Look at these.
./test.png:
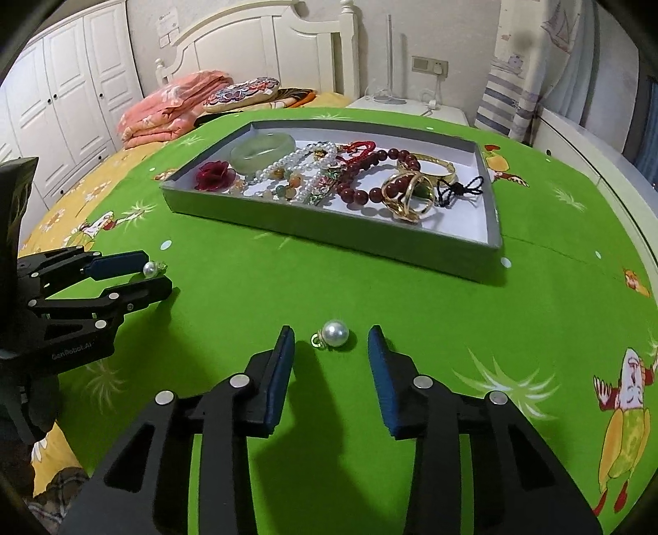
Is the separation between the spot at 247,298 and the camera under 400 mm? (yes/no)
yes

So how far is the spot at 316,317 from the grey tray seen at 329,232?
That's roughly 56 mm.

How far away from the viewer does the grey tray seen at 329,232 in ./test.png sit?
About 162 mm from the camera.

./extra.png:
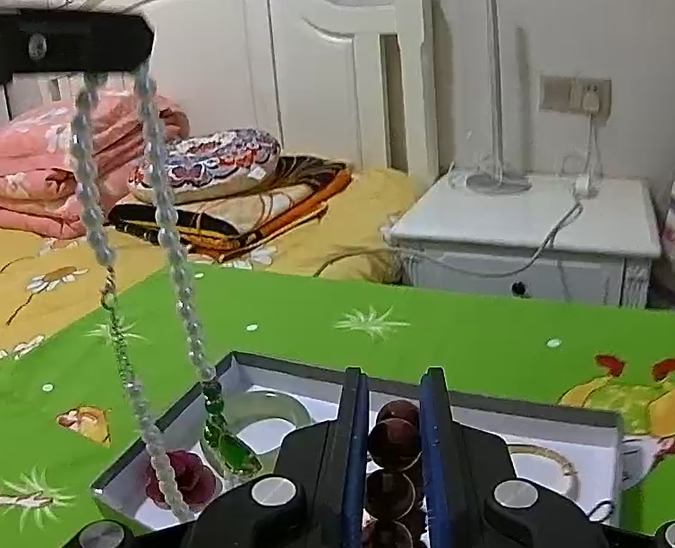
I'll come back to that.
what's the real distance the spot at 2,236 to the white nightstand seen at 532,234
My estimate is 1430 mm.

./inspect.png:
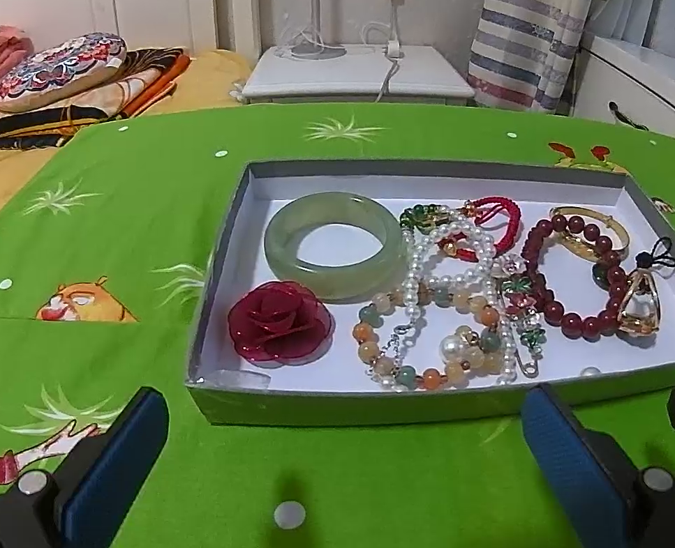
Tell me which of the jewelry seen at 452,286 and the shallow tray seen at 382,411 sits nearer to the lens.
Closer: the shallow tray

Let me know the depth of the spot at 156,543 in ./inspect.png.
Depth: 136 mm.

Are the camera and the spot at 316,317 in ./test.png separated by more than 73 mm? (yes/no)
yes

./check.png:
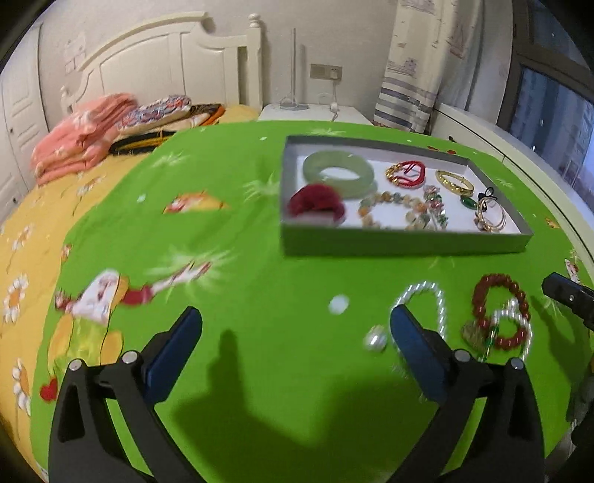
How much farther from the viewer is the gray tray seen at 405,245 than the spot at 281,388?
Depth difference is 54 mm.

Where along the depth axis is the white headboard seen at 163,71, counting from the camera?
The depth is 851 mm.

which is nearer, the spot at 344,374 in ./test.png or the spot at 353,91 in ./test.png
The spot at 344,374 in ./test.png, by the look of it.

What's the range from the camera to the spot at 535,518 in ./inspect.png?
It's about 142 mm away.

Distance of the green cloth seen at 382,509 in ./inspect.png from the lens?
The green cloth seen at 382,509 in ./inspect.png sits about 151 mm away.

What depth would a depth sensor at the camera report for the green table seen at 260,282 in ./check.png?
Depth: 156 mm.

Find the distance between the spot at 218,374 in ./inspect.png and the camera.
181 mm from the camera.

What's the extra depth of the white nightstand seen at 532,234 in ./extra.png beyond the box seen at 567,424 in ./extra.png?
663 mm, approximately.

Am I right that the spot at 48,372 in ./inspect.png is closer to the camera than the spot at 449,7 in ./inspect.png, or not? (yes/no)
yes

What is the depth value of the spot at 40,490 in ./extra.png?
The depth is 340 mm.

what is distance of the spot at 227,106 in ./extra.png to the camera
It's roughly 1569 mm from the lens.

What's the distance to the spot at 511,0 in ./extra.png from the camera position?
It's 1138 mm away.

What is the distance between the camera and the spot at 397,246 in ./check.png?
About 163 mm from the camera.

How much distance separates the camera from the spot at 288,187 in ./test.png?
I'd estimate 197 mm.

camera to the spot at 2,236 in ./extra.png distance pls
About 1421 mm.

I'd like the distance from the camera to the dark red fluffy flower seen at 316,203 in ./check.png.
Somewhere near 183 mm.

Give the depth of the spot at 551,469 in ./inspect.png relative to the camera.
90 mm.

